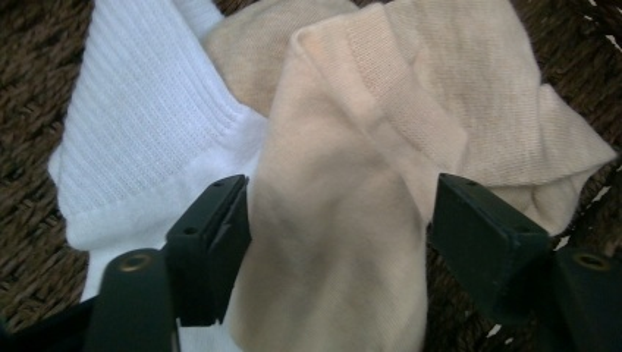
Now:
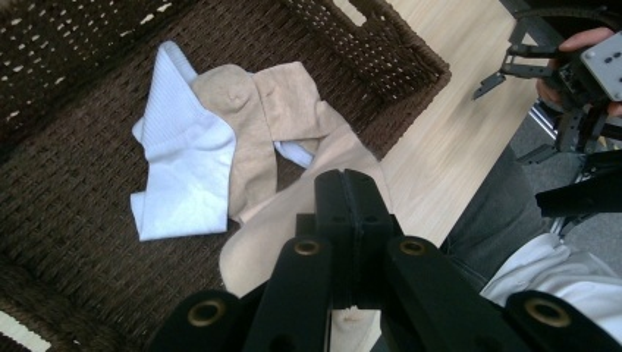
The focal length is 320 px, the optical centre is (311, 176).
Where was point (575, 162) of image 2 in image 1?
out of view
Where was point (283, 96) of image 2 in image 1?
[444, 71]
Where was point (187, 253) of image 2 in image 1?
out of view
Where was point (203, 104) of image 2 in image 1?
[234, 91]
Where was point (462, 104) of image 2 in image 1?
out of view
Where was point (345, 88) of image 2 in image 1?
[565, 59]
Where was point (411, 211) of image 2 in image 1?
out of view
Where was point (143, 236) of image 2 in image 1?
out of view
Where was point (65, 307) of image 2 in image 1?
out of view
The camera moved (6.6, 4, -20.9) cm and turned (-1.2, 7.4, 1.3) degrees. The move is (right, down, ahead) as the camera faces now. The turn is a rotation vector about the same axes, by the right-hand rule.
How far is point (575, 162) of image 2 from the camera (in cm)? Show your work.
Same point in image 1: out of view, so can't triangulate
Estimated depth ≈ 129.8 cm
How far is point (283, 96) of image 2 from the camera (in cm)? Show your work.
Same point in image 1: (444, 71)
Lens distortion: small
Without the rotation = (444, 71) rotated by (1.2, -7.4, -1.3) degrees = (396, 66)
Shift in x = 396 − 283 = 113 px
Pixels from centre = 396 − 311 = 85 px
Depth = (focal length × move right − pixels from centre × move ahead) ÷ shift = (320 × 6.6 − 85 × (-20.9)) ÷ 113 = (2112 − (-1776.5)) ÷ 113 = 3888.5 ÷ 113 = 34.4 cm
